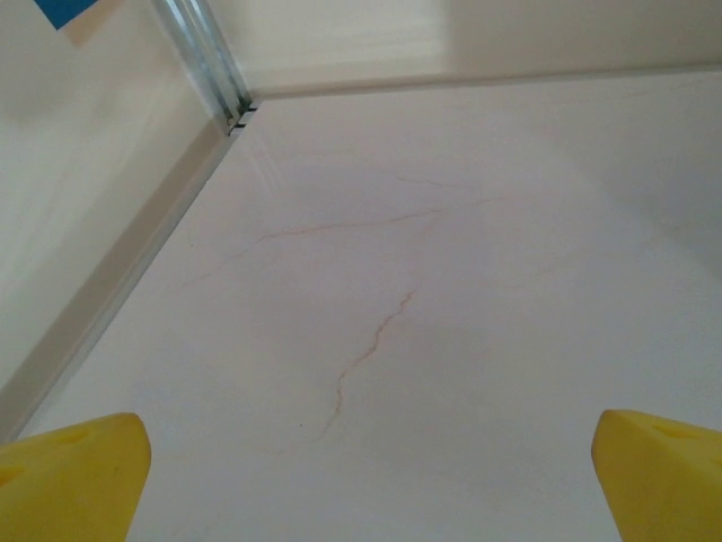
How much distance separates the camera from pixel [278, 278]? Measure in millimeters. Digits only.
299

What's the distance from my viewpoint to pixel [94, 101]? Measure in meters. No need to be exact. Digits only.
0.36

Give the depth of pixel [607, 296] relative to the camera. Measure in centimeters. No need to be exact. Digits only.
23

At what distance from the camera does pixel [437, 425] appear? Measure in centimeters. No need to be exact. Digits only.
21

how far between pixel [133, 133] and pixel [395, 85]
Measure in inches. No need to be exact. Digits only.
10

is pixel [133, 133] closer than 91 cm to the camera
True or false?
true

